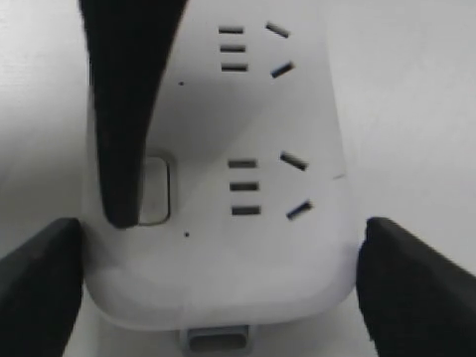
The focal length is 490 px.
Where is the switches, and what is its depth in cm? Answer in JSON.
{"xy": [154, 189], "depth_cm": 12.4}
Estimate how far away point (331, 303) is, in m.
0.121
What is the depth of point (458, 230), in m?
0.162
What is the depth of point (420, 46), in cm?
18.7
